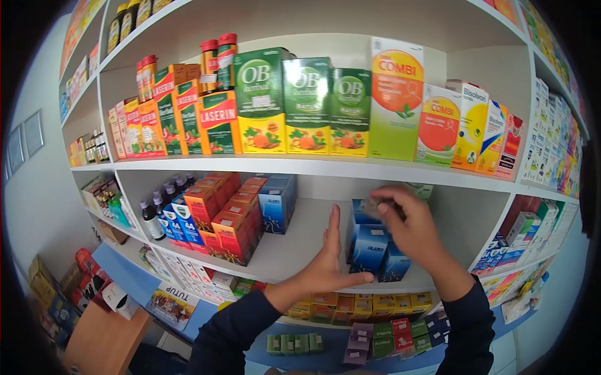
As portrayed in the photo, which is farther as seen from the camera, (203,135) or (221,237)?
(221,237)

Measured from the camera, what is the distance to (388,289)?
1.064 feet

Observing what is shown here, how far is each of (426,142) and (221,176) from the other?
14.04 inches

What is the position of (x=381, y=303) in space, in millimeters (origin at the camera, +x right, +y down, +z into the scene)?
(202, 287, 398)

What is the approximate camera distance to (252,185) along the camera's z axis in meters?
0.44

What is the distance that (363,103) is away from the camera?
0.18 metres

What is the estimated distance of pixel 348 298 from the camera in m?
0.44

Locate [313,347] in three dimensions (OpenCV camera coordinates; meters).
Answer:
(0.029, 0.389, 0.357)

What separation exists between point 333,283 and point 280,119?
0.755 feet

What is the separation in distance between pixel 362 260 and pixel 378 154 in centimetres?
19.2

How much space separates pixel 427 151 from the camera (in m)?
0.19

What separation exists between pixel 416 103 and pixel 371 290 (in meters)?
0.34

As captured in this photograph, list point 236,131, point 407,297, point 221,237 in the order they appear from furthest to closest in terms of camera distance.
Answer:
point 407,297 > point 221,237 > point 236,131

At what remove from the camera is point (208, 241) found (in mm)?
364

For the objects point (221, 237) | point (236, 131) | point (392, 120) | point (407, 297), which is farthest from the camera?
point (407, 297)

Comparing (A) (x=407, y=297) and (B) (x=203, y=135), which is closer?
(B) (x=203, y=135)

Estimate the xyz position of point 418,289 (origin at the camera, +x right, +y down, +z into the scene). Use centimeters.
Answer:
(24.1, 20.5, 30.5)

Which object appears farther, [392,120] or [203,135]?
[203,135]

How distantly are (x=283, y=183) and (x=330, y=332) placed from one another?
43.9 cm

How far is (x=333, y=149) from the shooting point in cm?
21.6

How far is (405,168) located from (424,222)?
0.07 metres

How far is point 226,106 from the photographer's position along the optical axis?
20.6cm

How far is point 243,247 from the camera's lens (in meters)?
0.35
